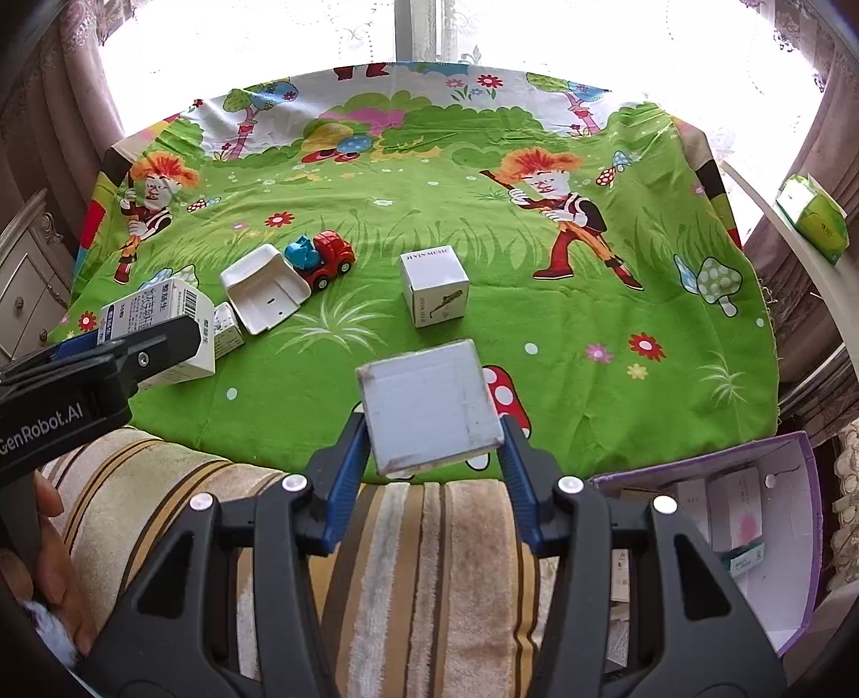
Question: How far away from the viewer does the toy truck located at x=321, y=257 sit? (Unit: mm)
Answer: ~269 mm.

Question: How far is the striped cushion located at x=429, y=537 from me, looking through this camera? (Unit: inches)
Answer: ~4.7 in.

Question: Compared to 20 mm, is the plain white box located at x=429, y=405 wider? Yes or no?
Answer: Yes.

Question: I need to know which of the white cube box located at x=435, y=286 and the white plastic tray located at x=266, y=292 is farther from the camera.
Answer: The white plastic tray.

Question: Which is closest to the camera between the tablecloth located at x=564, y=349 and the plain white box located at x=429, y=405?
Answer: The plain white box.

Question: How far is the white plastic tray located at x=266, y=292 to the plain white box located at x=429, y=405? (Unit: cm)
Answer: ~23.0 cm.

